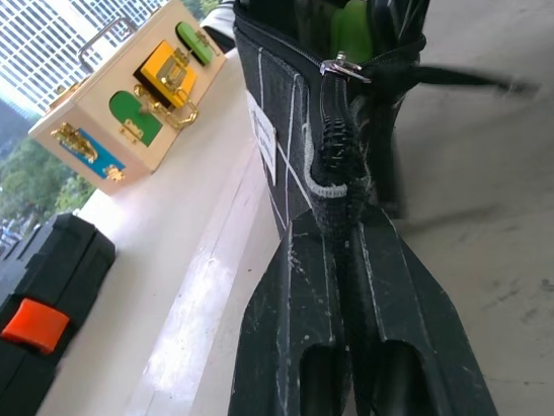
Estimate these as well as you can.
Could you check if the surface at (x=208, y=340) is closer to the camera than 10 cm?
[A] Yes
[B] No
B
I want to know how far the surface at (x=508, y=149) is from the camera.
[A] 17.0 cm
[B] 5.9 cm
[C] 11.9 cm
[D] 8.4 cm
A
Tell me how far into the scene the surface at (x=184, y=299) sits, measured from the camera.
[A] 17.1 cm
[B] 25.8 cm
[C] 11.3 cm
B
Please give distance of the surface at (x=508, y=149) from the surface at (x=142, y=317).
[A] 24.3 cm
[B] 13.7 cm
A
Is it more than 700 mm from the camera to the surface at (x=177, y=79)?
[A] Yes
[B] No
B
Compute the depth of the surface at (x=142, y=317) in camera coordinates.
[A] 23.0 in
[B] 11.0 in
B
